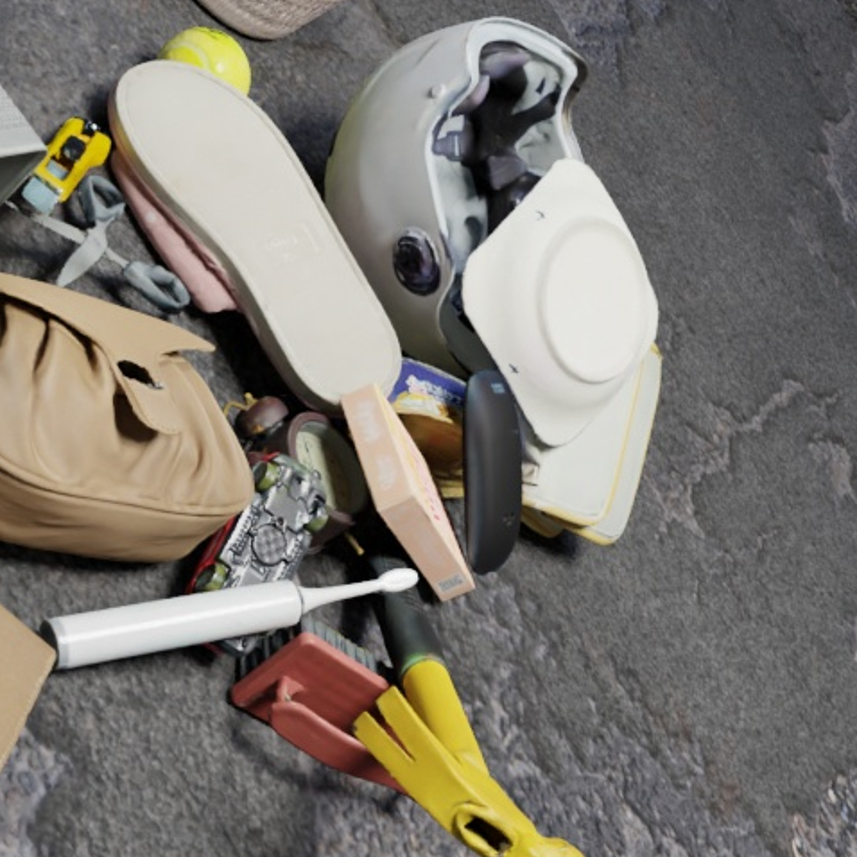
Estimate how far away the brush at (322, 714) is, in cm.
93.2
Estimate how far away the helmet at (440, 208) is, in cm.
118.3
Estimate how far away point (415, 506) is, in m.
1.029
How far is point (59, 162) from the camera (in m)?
0.962
